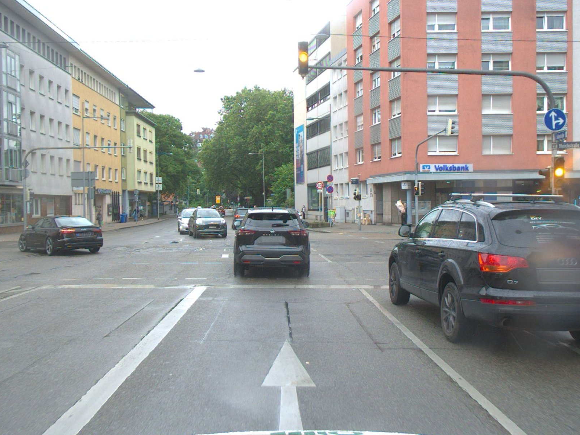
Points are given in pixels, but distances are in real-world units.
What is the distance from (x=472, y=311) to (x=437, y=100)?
37.3m

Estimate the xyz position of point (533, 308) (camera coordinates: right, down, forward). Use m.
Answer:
(2.30, 0.82, 5.54)

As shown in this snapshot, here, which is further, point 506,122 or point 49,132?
point 49,132

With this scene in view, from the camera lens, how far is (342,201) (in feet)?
185

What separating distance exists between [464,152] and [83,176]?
30.7 m

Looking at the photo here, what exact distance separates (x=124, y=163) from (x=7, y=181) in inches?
1308

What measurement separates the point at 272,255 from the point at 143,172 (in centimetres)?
6792

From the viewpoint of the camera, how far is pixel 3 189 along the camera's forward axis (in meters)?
39.2

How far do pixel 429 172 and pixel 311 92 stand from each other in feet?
93.7

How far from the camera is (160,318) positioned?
27.8 feet

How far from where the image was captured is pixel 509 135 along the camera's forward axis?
41.5 metres

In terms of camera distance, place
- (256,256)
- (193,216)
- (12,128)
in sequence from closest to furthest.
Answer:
(256,256), (193,216), (12,128)

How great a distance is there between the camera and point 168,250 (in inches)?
916

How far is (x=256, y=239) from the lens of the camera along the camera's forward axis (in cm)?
1292

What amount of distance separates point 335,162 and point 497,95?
20.1m

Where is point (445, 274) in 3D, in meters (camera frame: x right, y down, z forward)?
(2.01, 0.71, 7.59)

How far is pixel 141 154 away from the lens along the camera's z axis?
254ft

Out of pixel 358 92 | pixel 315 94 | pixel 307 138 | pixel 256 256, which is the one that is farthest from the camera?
pixel 307 138

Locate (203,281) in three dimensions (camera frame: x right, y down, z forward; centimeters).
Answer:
(-193, 135, 1300)

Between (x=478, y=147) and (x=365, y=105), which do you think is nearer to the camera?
(x=478, y=147)

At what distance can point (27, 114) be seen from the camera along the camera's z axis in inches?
1708

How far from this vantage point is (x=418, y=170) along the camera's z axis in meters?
41.6

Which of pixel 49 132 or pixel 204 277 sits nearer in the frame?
pixel 204 277
